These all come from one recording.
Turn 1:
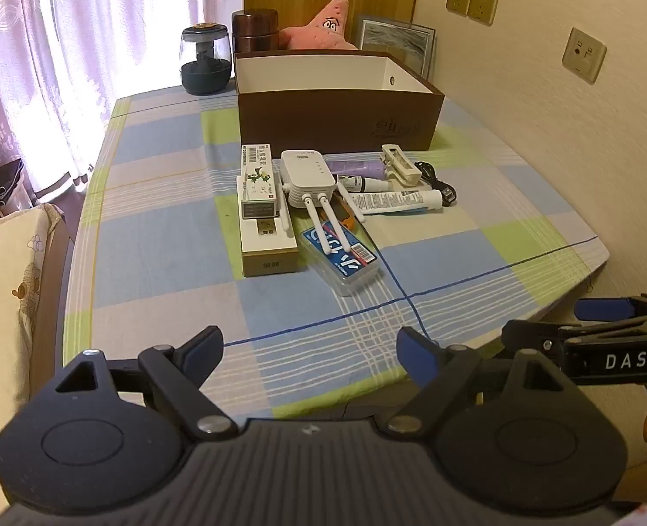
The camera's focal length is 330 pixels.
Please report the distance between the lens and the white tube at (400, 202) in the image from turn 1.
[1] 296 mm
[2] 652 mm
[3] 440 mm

[3]

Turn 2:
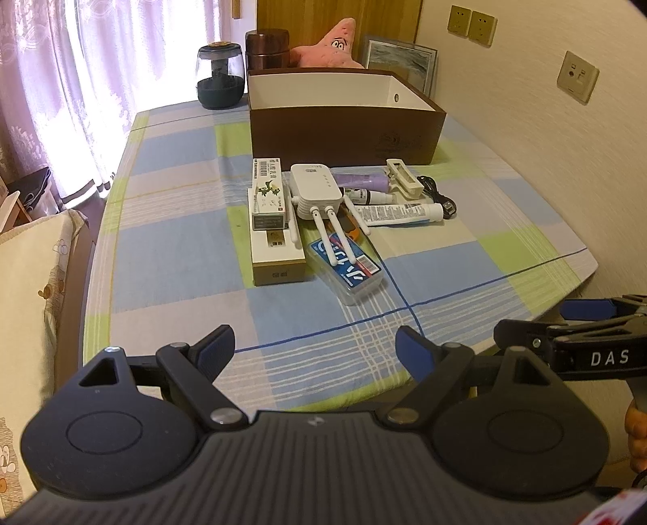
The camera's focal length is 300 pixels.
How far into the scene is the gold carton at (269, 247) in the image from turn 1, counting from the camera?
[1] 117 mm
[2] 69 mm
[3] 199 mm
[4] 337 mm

[4]

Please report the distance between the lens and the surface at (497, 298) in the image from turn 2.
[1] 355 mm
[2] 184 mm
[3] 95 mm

[1]

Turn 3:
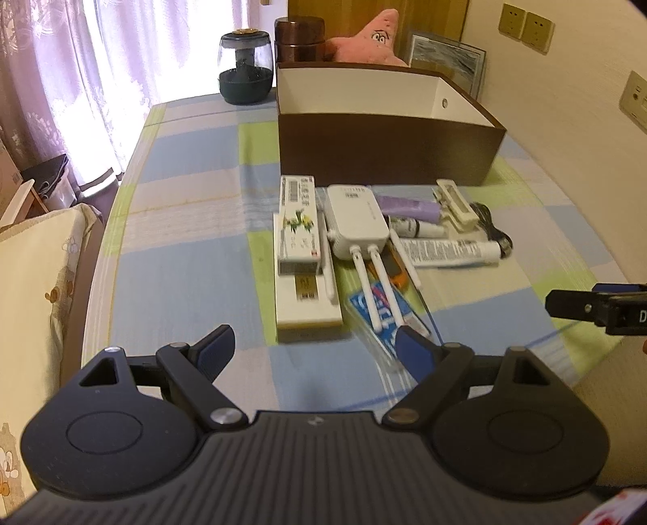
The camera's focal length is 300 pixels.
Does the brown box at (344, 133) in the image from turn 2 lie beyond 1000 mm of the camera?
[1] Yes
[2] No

[2]

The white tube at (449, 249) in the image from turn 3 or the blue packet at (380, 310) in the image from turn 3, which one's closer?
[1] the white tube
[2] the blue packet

[2]

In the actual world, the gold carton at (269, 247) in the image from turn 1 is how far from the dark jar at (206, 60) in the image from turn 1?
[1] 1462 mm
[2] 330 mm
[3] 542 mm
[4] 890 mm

[3]

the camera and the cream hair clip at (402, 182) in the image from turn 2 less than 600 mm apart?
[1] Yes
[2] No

[1]

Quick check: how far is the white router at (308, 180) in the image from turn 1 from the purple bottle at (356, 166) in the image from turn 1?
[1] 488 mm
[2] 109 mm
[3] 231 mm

[2]

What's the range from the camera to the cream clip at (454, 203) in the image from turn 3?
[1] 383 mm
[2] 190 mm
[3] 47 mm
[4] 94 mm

[1]

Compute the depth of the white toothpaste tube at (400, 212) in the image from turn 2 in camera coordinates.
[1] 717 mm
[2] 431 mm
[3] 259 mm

[2]

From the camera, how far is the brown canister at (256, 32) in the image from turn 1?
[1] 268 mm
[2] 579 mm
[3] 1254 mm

[2]

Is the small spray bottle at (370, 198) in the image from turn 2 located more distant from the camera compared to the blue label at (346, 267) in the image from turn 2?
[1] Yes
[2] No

[1]

